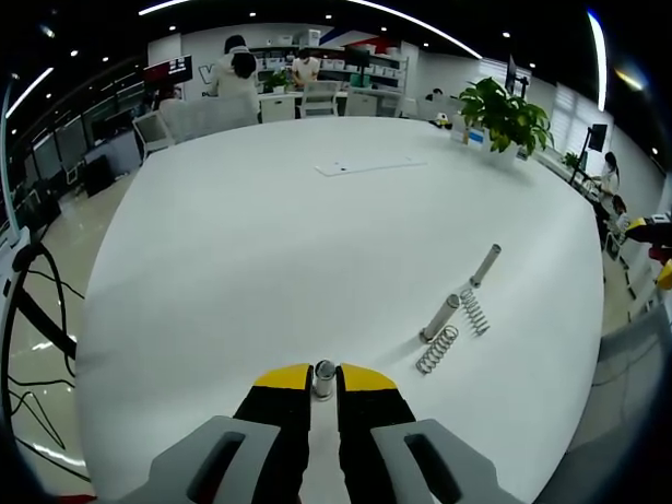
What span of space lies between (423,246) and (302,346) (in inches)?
7.77

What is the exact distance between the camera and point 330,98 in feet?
8.19

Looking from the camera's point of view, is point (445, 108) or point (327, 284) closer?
point (327, 284)

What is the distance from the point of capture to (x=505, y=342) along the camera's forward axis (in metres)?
0.18

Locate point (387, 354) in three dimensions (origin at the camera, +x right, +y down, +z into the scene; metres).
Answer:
(0.044, 0.086, 0.178)

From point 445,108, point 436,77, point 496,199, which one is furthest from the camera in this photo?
point 436,77

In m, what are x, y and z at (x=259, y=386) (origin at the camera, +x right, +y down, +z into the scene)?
(-0.031, 0.055, 0.079)

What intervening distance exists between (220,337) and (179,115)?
1.04m

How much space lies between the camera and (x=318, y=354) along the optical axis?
0.18 meters

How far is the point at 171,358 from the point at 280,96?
9.555ft

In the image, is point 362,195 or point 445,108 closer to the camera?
point 362,195

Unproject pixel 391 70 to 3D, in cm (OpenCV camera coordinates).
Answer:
(160.0, -509.9, 486.2)

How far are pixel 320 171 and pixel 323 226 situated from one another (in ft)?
0.62

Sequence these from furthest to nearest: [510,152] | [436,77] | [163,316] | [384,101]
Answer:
[436,77] → [384,101] → [510,152] → [163,316]

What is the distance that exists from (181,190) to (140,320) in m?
0.30

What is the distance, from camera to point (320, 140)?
62.0 centimetres

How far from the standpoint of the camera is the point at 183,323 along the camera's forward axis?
0.18 metres

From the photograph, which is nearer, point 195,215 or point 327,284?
point 327,284

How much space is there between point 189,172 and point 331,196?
14.49 inches

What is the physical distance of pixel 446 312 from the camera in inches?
6.18

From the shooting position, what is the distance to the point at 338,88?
2.41 m

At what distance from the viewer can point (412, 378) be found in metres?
0.16

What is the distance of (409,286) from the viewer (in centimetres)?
23.6
